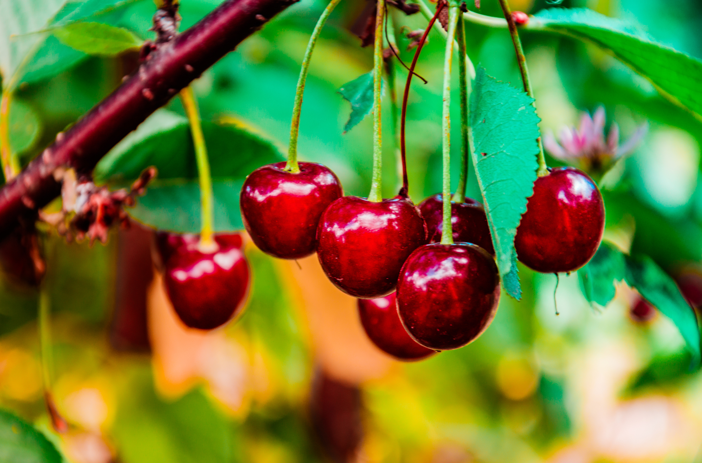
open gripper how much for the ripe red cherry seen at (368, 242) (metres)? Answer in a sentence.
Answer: I'd estimate 0.022 m.
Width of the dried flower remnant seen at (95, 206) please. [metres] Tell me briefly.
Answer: Roughly 0.019 m.
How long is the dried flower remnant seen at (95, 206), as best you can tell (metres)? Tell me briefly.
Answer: About 0.028 m, I think.
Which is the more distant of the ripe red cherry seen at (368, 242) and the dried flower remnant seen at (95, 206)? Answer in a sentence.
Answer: It's the dried flower remnant.
